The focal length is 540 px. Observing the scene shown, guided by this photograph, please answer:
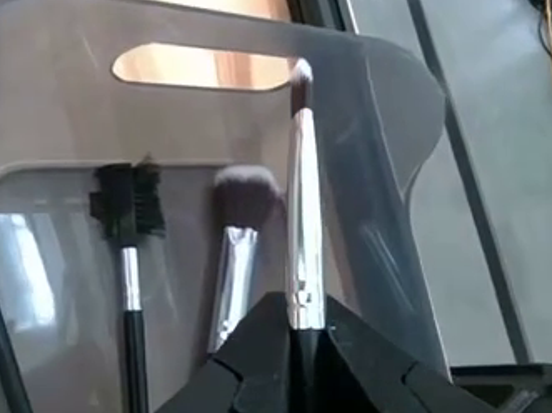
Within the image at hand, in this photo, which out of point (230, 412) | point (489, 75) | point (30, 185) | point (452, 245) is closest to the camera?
point (230, 412)

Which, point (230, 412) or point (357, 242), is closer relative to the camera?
point (230, 412)

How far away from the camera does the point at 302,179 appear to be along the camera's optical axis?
10.6 cm

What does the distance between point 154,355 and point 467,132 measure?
6.172 ft

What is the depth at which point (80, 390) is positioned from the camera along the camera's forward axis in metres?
0.162

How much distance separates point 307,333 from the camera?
0.087 metres

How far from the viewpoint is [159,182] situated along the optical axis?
19.5 centimetres

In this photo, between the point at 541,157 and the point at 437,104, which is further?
the point at 541,157

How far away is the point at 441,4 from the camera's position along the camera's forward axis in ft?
6.703

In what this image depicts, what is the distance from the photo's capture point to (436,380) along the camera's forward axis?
69mm

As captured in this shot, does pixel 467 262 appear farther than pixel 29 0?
Yes

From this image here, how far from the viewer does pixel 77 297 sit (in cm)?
17.0

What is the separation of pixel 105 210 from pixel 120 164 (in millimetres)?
18

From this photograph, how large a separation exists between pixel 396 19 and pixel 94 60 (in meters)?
1.868

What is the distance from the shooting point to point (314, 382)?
84 mm

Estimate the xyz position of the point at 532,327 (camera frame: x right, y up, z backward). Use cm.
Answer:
(83.0, -39.3, -178.7)

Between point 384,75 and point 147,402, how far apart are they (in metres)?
0.126

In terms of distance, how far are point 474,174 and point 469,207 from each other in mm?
139

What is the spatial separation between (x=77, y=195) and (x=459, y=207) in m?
1.691

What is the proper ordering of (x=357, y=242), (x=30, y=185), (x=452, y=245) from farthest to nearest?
(x=452, y=245)
(x=357, y=242)
(x=30, y=185)

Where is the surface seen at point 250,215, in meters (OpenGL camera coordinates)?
(-0.010, -0.003, -0.200)

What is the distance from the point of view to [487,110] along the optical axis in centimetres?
200.8

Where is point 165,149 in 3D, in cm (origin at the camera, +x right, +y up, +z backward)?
(-4.0, 2.1, -19.5)
